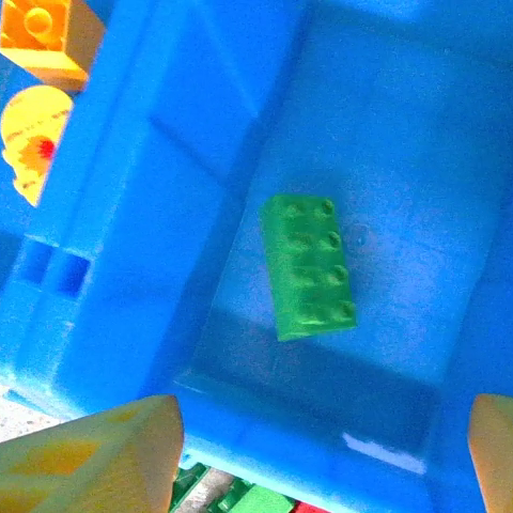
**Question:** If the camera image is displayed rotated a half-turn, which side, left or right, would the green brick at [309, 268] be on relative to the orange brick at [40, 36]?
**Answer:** Left

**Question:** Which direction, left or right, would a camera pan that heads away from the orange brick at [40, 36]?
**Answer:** Right

